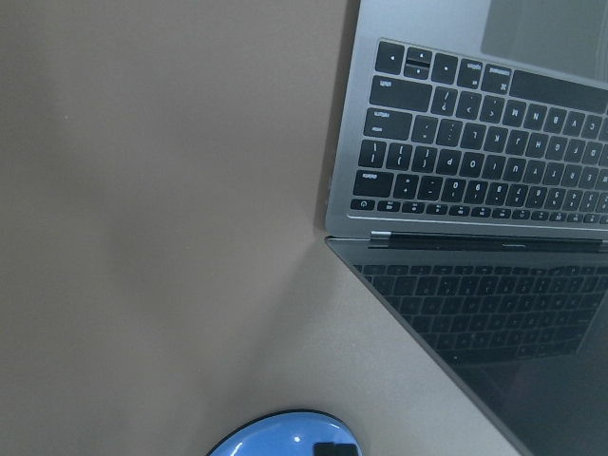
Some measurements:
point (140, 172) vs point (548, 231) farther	point (548, 231)
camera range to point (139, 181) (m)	0.242
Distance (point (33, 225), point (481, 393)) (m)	0.226
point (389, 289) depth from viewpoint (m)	0.225
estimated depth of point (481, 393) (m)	0.154
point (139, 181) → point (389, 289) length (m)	0.146
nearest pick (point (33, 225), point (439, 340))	point (439, 340)
